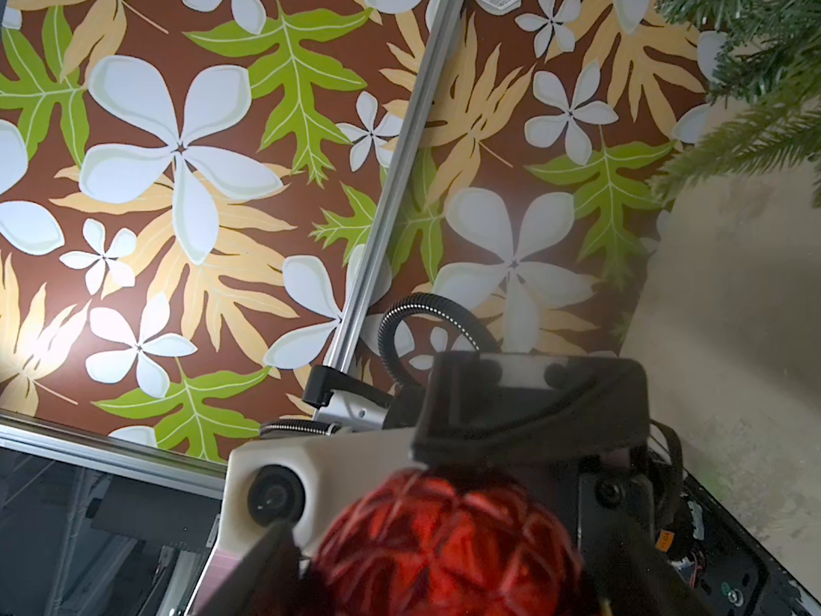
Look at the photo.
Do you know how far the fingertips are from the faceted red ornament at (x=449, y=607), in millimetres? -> Something like 24 mm.
